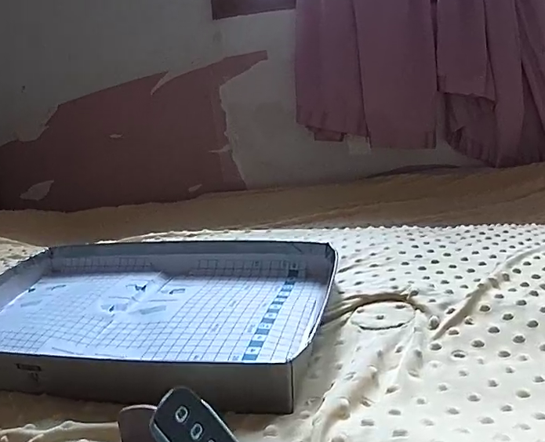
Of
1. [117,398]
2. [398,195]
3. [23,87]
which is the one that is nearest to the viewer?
[117,398]

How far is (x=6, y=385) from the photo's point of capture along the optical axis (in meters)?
0.293

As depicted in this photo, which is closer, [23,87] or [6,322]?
[6,322]

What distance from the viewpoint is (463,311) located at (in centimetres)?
34.1

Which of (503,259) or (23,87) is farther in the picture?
(23,87)

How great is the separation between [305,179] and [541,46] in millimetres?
738

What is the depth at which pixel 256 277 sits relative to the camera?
1.575 ft

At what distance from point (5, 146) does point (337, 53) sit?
1.028 metres

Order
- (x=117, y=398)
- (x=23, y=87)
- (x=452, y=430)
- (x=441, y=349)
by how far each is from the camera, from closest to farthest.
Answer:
1. (x=452, y=430)
2. (x=117, y=398)
3. (x=441, y=349)
4. (x=23, y=87)

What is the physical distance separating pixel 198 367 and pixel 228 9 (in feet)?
3.857

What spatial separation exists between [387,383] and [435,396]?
0.032 meters

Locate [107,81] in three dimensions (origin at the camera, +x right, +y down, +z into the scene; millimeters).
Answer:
(-467, -420, 1298)

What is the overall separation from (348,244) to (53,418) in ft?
1.223

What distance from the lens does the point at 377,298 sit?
15.50 inches

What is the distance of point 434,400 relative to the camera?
0.784 ft

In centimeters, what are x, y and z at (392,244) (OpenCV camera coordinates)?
(13.1, 2.4, 52.0)

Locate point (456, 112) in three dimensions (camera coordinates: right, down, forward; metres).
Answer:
(0.458, -0.297, 1.158)

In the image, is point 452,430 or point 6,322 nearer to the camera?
point 452,430

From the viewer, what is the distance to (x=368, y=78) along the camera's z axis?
1.122 m

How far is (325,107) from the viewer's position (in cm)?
117.5

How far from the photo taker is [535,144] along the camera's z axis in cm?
114.8

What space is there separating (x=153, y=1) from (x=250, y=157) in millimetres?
542

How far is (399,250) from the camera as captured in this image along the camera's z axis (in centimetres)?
50.4
